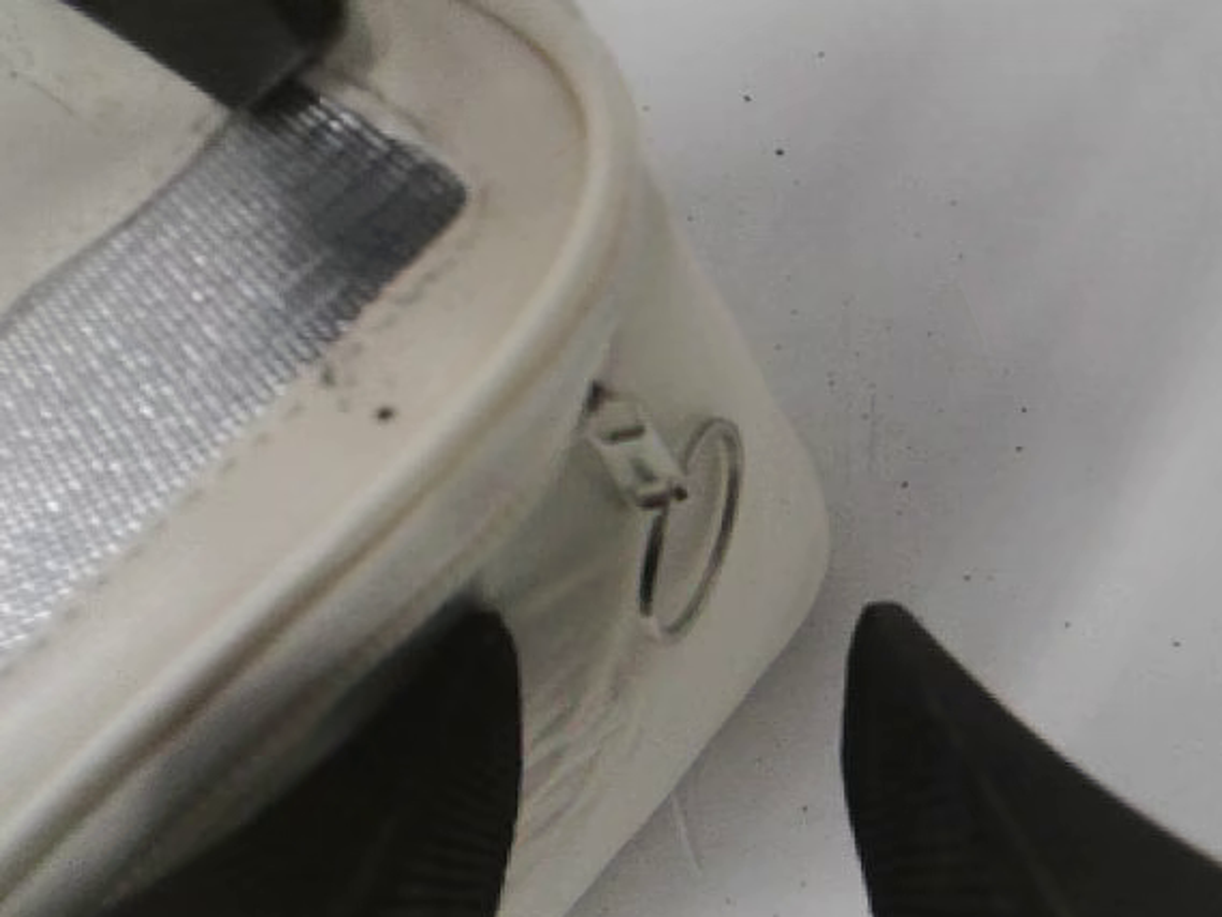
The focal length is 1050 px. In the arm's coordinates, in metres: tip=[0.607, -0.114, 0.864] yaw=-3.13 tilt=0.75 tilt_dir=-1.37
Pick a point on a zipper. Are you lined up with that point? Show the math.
Zipper: at (643, 462)
Where the gripper would land if lowered vertically: (752, 741)
Error right in the image ≈ -0.002 m
Error up in the image ≈ 0.024 m
Image right, in the arm's axes = (cos(yaw), sin(yaw)) = (cos(-3.13), sin(-3.13)) = (-1.000, -0.012)
Image up, in the arm's axes = (-sin(yaw), cos(yaw)) = (0.012, -1.000)
Move = error right · image right + error up · image up = -0.002 · (-1.000, -0.012) + 0.024 · (0.012, -1.000) = (0.002, -0.024) m
Goal = tip + move = (0.607, -0.114) + (0.002, -0.024) = (0.609, -0.138) m
Length of the move = √(0.002² + (-0.024)²) = 0.024 m
Lined up (within 0.02 m)? 0.024 ≥ 0.02, so no
